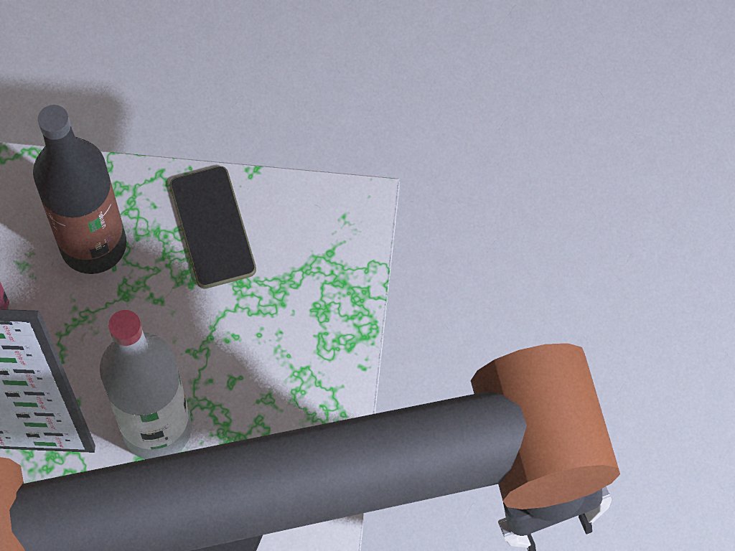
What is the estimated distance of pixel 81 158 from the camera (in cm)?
197.5

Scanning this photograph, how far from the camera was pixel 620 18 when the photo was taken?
3.045 metres

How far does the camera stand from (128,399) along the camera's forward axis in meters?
1.912

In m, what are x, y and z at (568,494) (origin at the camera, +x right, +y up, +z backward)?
(0.169, -0.184, -1.629)

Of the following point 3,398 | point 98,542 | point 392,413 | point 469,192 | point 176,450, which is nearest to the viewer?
point 98,542

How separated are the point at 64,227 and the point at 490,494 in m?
0.915

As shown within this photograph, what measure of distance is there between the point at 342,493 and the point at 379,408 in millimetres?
1262

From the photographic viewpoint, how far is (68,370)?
6.979 feet

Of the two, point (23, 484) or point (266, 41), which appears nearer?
point (23, 484)

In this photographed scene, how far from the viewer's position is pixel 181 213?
7.195ft

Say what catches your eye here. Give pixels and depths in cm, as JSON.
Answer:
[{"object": "bottle", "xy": [144, 389], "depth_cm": 190.3}]

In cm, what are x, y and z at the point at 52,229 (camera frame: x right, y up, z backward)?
(-34.1, 5.0, -210.1)

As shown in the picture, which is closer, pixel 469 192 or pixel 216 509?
pixel 216 509

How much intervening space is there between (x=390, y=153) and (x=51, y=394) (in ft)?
3.911

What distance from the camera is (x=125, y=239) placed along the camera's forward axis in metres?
2.176

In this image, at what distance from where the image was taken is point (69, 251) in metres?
2.124

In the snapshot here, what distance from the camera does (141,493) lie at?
147.8 cm

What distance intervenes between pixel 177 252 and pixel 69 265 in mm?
121
